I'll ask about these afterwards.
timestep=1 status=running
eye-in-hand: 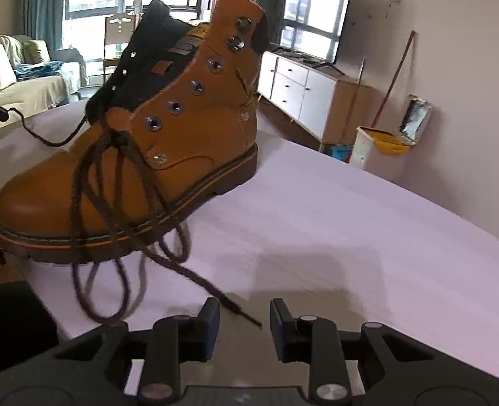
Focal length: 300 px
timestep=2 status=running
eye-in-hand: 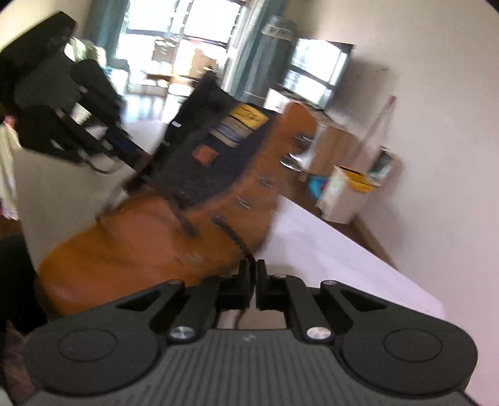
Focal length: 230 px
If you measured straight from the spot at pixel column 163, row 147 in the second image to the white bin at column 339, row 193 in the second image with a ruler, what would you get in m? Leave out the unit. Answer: 1.54
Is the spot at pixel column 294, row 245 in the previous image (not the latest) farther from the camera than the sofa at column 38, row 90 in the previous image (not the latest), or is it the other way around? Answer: sofa at column 38, row 90 in the previous image (not the latest)
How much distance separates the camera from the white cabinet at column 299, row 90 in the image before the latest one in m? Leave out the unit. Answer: 2.21
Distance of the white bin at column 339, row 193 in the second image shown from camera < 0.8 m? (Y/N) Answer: N
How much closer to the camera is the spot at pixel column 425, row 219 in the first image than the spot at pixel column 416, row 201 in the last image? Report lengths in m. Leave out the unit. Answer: 0.95
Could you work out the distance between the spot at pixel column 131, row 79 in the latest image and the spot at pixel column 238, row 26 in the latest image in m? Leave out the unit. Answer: 2.29
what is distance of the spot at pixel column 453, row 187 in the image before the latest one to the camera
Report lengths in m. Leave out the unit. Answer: 1.33
